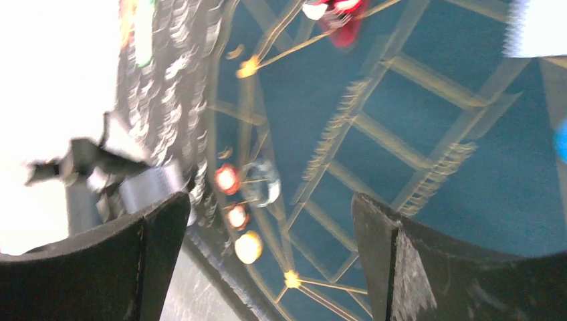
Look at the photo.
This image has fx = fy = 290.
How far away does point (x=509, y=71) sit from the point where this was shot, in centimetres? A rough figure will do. 21 cm
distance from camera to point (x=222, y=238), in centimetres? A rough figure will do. 51 cm
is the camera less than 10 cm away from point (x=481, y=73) No
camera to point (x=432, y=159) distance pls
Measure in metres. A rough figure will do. 0.25 m
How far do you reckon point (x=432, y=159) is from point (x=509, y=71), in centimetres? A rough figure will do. 8 cm
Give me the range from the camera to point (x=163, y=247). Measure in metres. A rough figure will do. 0.12 m
